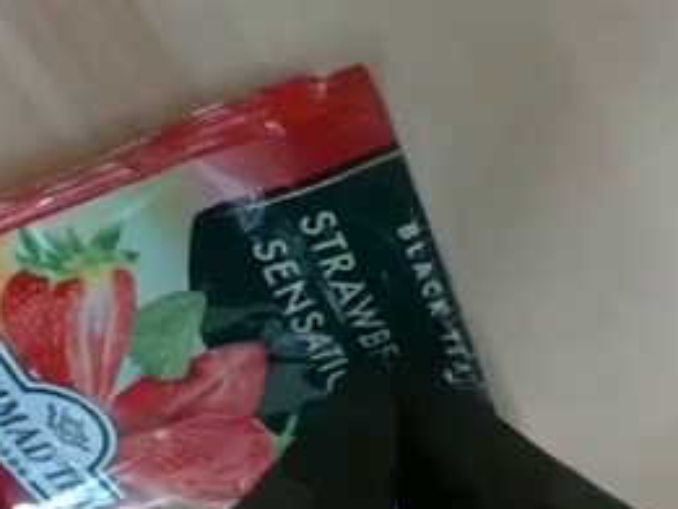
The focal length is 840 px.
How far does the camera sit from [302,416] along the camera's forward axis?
0.349ft

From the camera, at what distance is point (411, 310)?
0.322ft

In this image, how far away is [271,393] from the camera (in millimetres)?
104

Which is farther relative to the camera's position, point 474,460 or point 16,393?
point 16,393

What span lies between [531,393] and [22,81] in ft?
0.239

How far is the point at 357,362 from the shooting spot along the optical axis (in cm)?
10.2

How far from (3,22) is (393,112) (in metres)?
0.041

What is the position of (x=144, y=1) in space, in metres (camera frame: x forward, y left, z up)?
(0.083, 0.019, 0.025)

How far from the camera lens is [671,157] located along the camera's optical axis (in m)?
0.089

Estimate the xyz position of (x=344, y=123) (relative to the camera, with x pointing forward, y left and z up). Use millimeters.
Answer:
(88, 0, 14)

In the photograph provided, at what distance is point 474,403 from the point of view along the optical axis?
9.1 cm

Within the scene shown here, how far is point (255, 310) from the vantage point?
0.321ft

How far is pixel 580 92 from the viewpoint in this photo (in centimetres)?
8.6

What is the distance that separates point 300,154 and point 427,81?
1.5 centimetres

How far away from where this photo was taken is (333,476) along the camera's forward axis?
0.073 meters

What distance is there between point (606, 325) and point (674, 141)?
0.084 ft

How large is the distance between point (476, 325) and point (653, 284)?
0.021m

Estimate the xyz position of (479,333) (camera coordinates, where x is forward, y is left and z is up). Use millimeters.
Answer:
(105, -17, -10)

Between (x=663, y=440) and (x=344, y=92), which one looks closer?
(x=344, y=92)

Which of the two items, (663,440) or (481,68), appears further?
(663,440)
